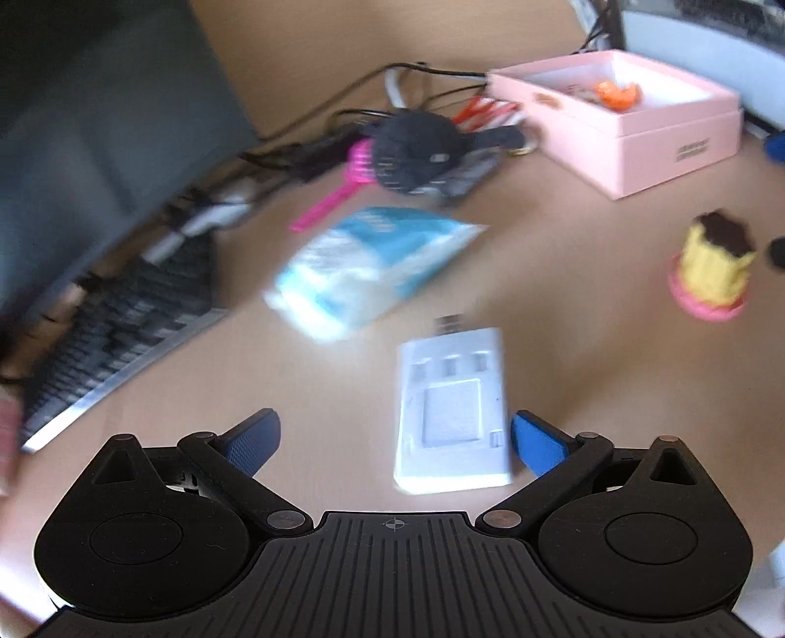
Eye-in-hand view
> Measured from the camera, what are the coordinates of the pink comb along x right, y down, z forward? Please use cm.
(-5.6, -13.6, 35.9)
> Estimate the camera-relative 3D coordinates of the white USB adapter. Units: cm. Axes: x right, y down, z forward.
(2.6, 4.0, 15.5)
